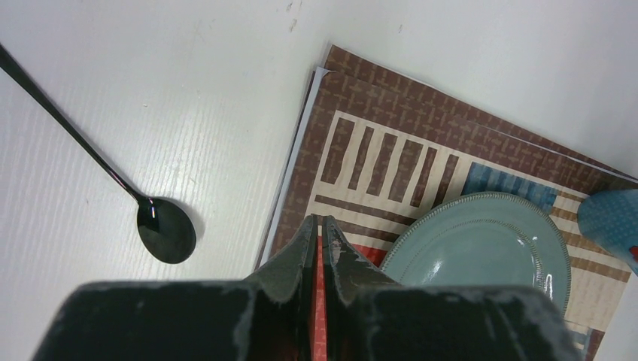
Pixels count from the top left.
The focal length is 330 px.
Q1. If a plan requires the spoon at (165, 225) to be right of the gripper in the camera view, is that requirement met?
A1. no

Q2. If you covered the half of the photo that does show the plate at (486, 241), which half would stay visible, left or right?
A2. left

